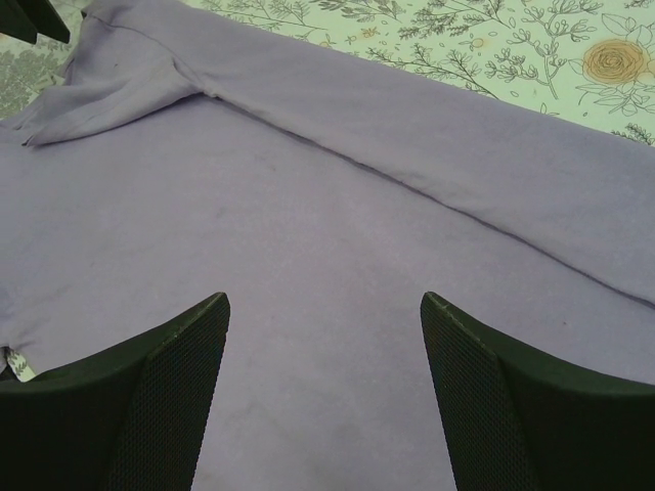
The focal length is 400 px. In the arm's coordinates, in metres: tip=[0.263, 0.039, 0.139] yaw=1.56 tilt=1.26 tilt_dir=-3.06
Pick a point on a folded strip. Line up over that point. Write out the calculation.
Folded strip: pixel (461, 134)
Where the gripper would land: (380, 347)
Offset right in the image ≈ 0.066 m
Offset up in the image ≈ 0.151 m
Image right, in the arm's axes = (cos(yaw), sin(yaw)) = (cos(1.56), sin(1.56)) = (0.011, 1.000)
Image up, in the arm's axes = (-sin(yaw), cos(yaw)) = (-1.000, 0.011)
Move = offset right × image right + offset up × image up = 0.066 × (0.011, 1.000) + 0.151 × (-1.000, 0.011) = (-0.150, 0.068) m
Goal = tip + move = (0.263, 0.039) + (-0.150, 0.068) = (0.113, 0.107) m
Length of the move = √((-0.150)² + 0.068²) = 0.165 m
Lined up already (within 0.02 m)? 0.165 ≥ 0.02, so no
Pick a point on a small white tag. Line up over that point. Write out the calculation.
Small white tag: pixel (18, 362)
Where the gripper would land: (380, 347)
Offset right in the image ≈ -0.317 m
Offset up in the image ≈ -0.003 m
Image right, in the arm's axes = (cos(yaw), sin(yaw)) = (cos(1.56), sin(1.56)) = (0.011, 1.000)
Image up, in the arm's axes = (-sin(yaw), cos(yaw)) = (-1.000, 0.011)
Move = offset right × image right + offset up × image up = -0.317 × (0.011, 1.000) + (-0.003) × (-1.000, 0.011) = (0.000, -0.317) m
Goal = tip + move = (0.263, 0.039) + (0.000, -0.317) = (0.263, -0.278) m
Length of the move = √(0.000² + (-0.317)²) = 0.317 m
Lined up already (within 0.02 m)? 0.317 ≥ 0.02, so no
